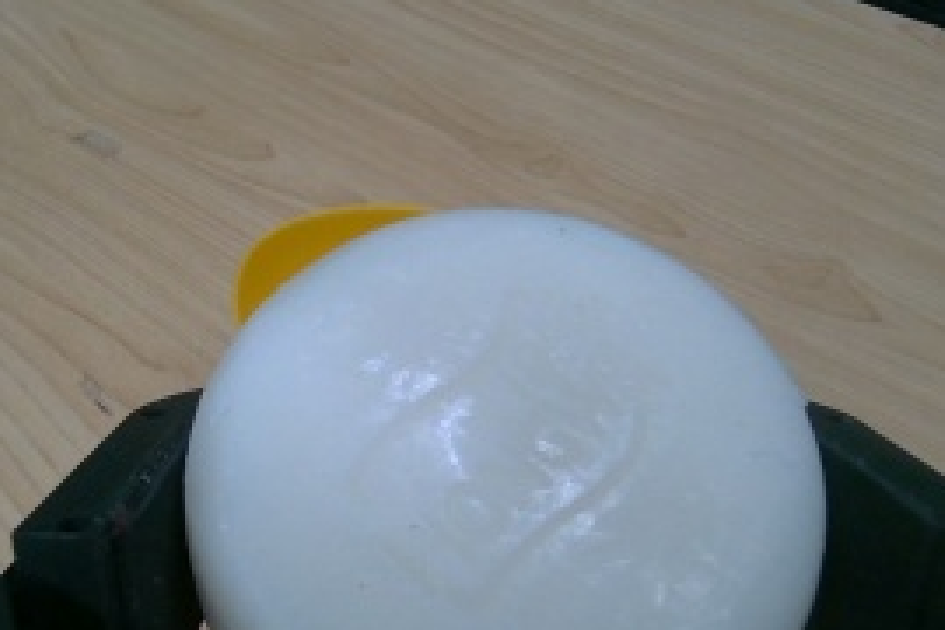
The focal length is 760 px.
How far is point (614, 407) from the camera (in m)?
0.076
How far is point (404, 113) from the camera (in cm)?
30.5
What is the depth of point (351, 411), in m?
0.076
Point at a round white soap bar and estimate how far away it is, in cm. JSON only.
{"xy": [505, 470], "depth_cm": 7.3}
